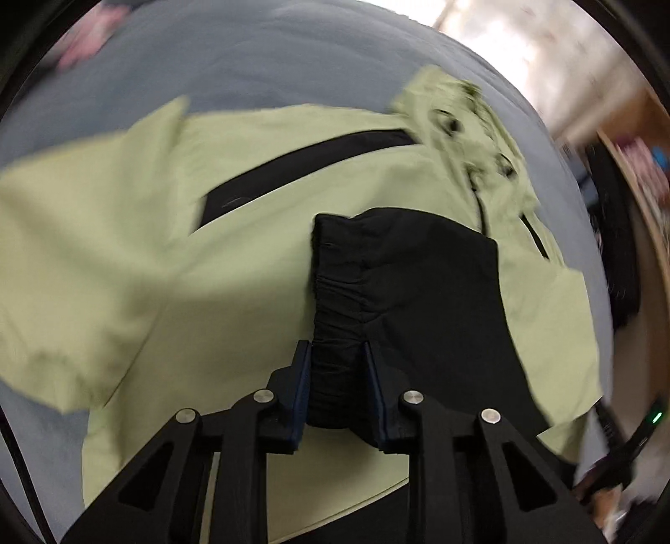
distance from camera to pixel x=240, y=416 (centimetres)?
The depth is 6.6 centimetres.

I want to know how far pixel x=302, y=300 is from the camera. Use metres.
Depth: 0.131 metres.

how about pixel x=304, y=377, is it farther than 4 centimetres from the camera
Yep.

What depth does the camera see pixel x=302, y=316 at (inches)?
Close to 5.1 inches.

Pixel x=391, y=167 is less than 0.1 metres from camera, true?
Nope.

